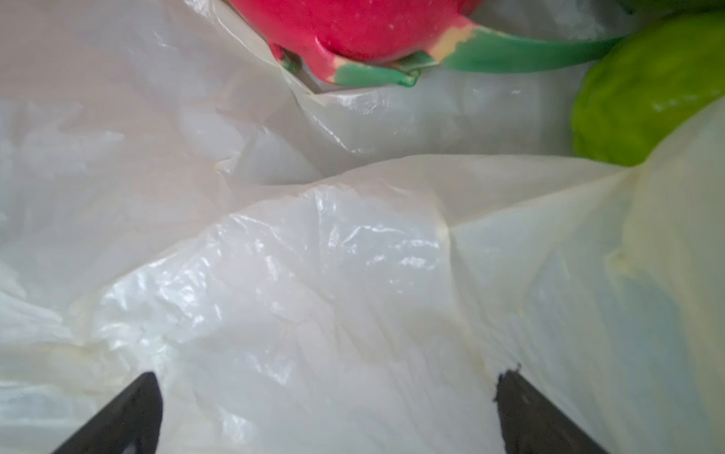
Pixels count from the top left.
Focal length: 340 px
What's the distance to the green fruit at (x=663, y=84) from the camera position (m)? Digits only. 0.119
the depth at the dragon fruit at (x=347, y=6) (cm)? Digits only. 10.1
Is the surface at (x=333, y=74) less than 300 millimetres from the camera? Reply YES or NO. YES.
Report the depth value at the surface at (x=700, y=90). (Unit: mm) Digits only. 113
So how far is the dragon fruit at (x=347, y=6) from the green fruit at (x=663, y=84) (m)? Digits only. 0.107
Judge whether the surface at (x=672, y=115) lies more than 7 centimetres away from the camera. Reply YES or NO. YES.
